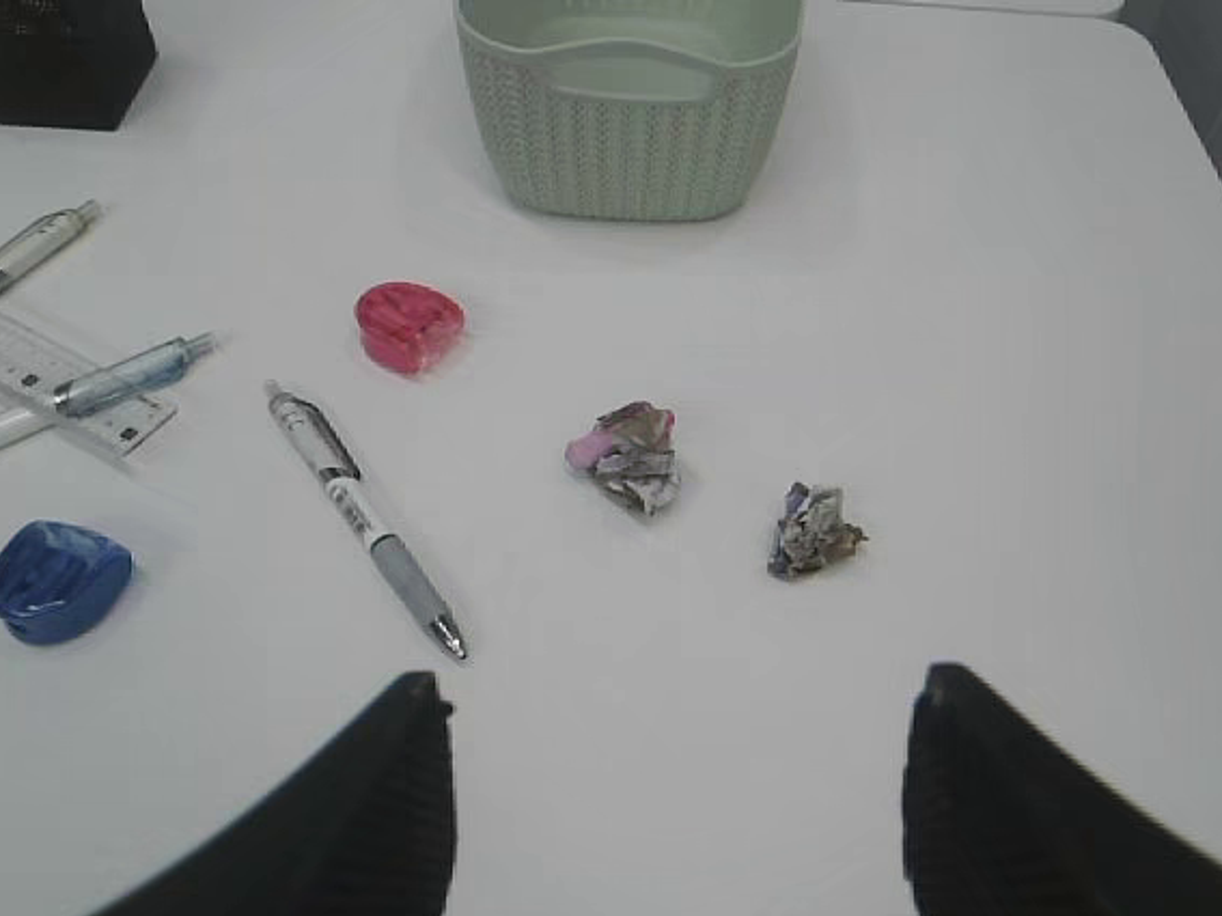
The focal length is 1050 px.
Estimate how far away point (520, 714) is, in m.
0.35
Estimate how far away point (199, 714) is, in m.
0.34
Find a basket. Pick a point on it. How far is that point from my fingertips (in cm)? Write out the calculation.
Where the fingertips would meet: pixel (675, 699), depth ≈ 12.1 cm
Basket: pixel (632, 141), depth ≈ 46.0 cm
Ahead = object depth − fingertip depth = 46.0 − 12.1 = 33.9 cm
Right of the fingertips ≈ -2.2 cm
Down from the fingertips ≈ -17.2 cm
Straight-line distance = √(ahead² + right² + down²) = √(33.9² + (-2.2)² + (-17.2)²) = 38.1 cm
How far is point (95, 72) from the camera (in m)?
0.50
